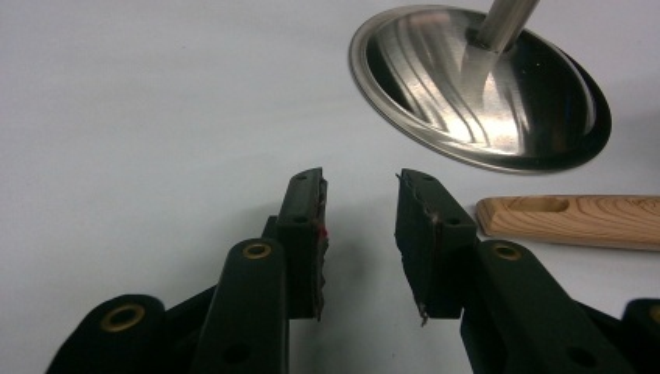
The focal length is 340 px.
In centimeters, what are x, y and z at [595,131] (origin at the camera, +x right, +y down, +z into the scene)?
(13.6, -2.9, 17.2)

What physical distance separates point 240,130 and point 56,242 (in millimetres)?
77

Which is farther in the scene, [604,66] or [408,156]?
[604,66]

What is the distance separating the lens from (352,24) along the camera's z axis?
0.214 m

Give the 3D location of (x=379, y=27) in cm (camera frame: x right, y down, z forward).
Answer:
(3.0, -9.7, 20.5)

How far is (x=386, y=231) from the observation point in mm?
128

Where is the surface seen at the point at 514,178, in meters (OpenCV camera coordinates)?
(0.083, -0.004, 0.151)

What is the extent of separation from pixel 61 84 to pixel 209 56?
0.221 feet

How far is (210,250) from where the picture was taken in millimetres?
116

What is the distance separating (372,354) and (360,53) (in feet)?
0.495

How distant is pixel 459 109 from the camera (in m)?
0.168

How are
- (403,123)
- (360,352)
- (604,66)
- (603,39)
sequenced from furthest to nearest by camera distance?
(603,39), (604,66), (403,123), (360,352)

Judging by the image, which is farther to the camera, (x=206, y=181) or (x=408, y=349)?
(x=206, y=181)

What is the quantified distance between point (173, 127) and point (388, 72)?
0.110 meters

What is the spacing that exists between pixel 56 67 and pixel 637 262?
26.6cm

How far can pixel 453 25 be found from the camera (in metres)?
0.211

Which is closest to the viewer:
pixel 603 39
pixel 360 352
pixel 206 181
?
pixel 360 352

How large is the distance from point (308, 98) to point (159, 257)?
0.098 meters

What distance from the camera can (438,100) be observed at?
0.170 meters

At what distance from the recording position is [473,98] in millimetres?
173

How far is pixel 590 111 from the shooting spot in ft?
0.589

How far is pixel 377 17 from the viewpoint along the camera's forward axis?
214 mm

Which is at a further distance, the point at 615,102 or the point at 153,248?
the point at 615,102
